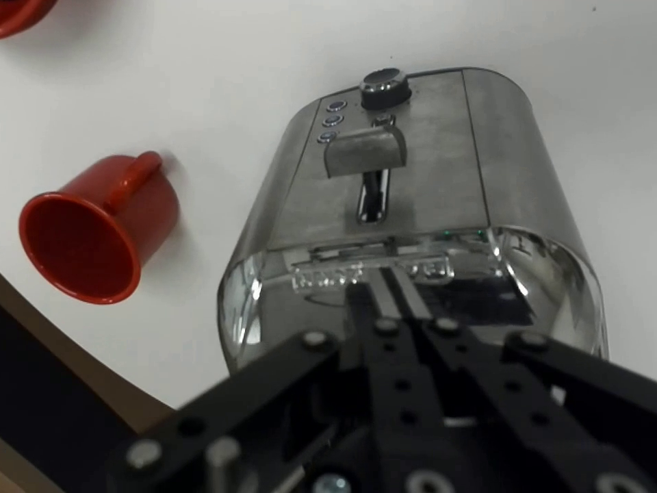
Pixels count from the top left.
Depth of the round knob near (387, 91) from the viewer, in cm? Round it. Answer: Looks like 27 cm.
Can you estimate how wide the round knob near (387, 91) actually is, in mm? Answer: My estimate is 25 mm.
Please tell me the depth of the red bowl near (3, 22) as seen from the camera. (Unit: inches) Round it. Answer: The red bowl near (3, 22) sits about 12 in away.
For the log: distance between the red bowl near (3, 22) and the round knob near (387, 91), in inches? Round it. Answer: It comes to 9 in.
